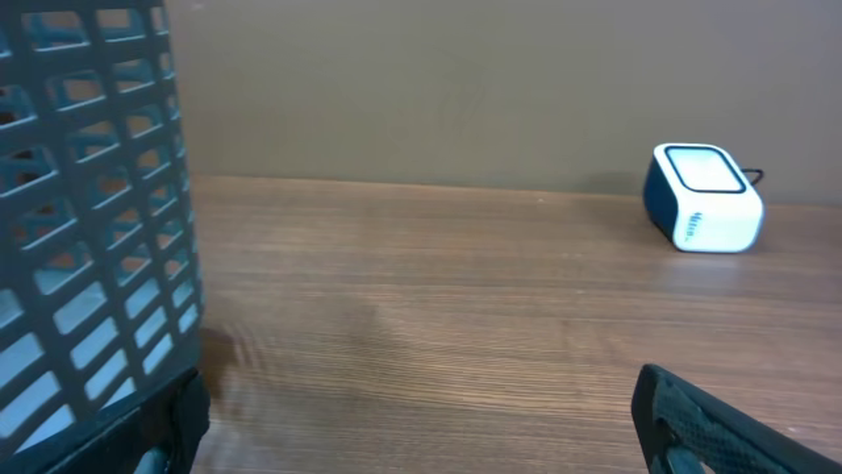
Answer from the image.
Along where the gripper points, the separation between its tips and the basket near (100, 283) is 0.100 m.
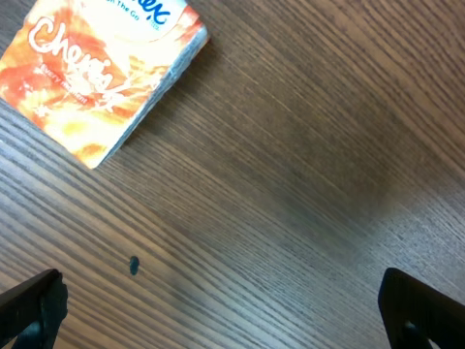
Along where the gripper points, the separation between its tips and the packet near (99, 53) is 0.053 m.
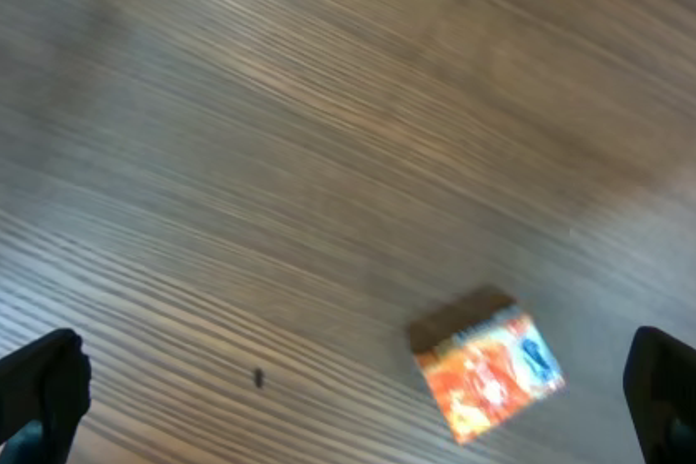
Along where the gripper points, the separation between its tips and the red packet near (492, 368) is 0.154 m.
